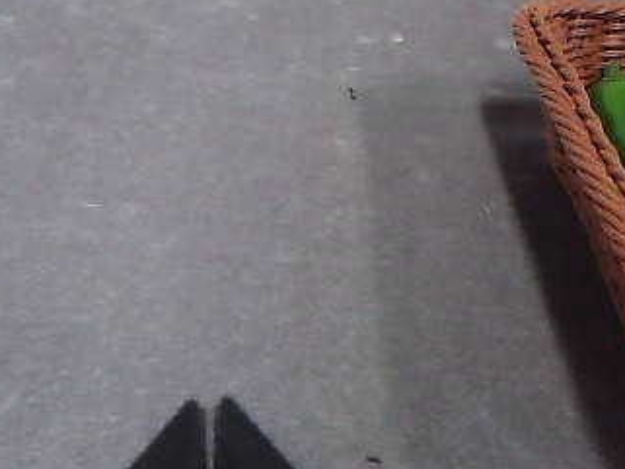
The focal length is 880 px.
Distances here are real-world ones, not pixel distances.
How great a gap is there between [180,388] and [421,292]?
102 millimetres

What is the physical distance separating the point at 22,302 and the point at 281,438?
0.107m

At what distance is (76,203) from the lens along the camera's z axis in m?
0.362

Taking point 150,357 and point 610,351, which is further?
point 610,351

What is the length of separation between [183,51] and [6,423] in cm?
28.8

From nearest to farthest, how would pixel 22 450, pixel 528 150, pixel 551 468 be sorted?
pixel 22 450, pixel 551 468, pixel 528 150

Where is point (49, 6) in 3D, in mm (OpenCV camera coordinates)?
(-165, -144, 541)

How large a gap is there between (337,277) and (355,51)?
0.218 metres

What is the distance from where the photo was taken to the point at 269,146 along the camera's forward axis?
1.367 feet

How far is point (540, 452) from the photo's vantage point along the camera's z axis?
27.8cm

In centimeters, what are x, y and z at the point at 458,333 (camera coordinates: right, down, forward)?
(5.1, 3.5, 31.9)

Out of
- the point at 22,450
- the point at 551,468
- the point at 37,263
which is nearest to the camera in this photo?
the point at 22,450

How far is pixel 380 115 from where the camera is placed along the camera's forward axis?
0.453 meters

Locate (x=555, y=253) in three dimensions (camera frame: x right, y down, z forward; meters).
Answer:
(0.096, 0.008, 0.365)

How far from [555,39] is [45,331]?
0.246 m

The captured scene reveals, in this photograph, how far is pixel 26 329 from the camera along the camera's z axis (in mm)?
295

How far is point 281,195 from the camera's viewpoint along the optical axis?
38.2cm

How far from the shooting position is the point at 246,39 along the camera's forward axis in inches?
20.45

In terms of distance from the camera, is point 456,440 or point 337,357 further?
point 337,357

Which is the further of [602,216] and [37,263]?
[37,263]

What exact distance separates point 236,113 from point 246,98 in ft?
0.062

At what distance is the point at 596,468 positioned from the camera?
27.6 cm

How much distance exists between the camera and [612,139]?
1.226 feet
